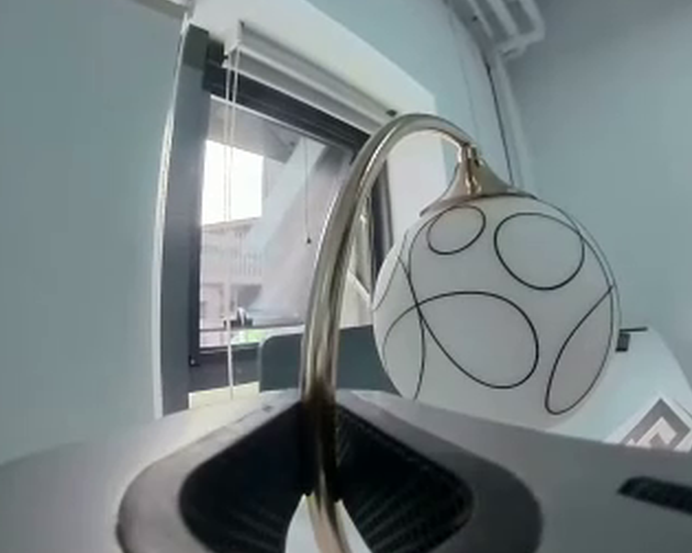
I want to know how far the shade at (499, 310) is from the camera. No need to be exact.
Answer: 13 cm.
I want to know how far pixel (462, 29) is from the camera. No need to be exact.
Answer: 163 cm.
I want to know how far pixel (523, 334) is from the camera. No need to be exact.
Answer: 13 cm.
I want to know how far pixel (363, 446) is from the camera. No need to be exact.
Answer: 9 cm.
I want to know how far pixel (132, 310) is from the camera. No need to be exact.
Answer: 48 cm.
